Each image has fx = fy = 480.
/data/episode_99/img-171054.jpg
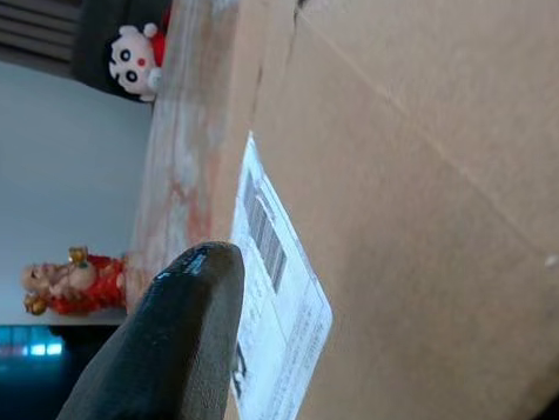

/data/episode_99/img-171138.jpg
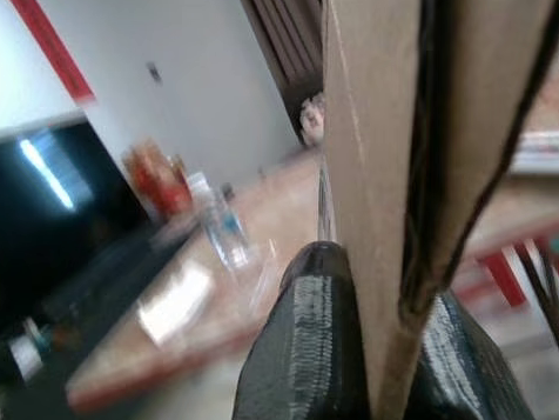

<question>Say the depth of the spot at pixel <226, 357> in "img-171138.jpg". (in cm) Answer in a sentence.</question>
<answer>Looking through the camera, the spot at pixel <226, 357> in "img-171138.jpg" is about 50.1 centimeters away.</answer>
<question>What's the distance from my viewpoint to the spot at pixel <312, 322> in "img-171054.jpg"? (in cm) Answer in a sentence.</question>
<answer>The distance from the camera to the spot at pixel <312, 322> in "img-171054.jpg" is 11.9 centimeters.</answer>
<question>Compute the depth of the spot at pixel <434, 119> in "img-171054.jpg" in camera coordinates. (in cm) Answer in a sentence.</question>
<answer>The range from the camera to the spot at pixel <434, 119> in "img-171054.jpg" is 7.3 centimeters.</answer>
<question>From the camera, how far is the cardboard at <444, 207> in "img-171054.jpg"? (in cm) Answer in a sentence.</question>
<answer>Relative to the camera, the cardboard at <444, 207> in "img-171054.jpg" sits at a depth of 7.1 centimeters.</answer>
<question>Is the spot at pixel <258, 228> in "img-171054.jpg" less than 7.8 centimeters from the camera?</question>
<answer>No.</answer>
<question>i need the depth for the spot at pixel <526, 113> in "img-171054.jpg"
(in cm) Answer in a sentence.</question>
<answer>The distance between the lens and the spot at pixel <526, 113> in "img-171054.jpg" is 6.0 centimeters.</answer>
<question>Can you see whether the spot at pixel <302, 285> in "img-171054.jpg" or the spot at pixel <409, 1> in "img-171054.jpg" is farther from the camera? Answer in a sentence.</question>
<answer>Checking the spot at pixel <302, 285> in "img-171054.jpg" against the spot at pixel <409, 1> in "img-171054.jpg", the farther from the camera turns out to be the spot at pixel <302, 285> in "img-171054.jpg".</answer>
